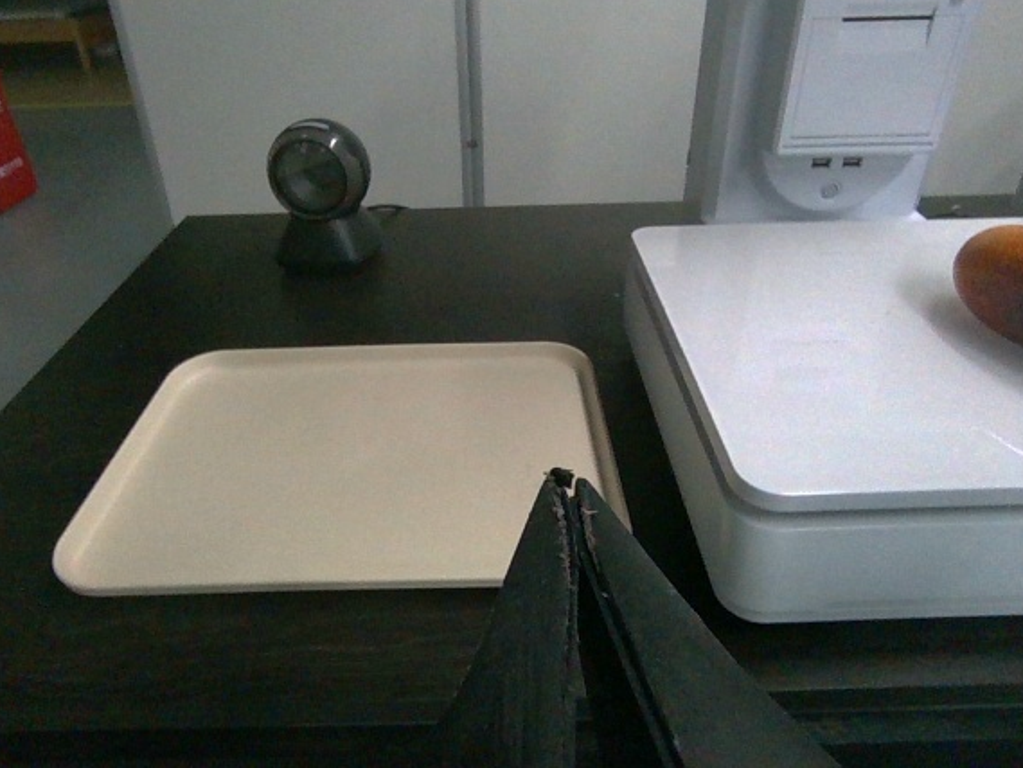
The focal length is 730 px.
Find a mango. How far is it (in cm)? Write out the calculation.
Pixel: (1011, 286)
Opposite edges: (1005, 225), (1005, 337)
Apparent size = 337 - 225 = 112 px
Actual size ≈ 6.1 cm
Depth = focal length * actual size / apparent size = 730 * 6.1 / 112 = 39.8 cm
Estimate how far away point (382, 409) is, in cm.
49.1
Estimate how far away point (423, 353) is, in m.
0.540
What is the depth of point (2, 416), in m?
0.500
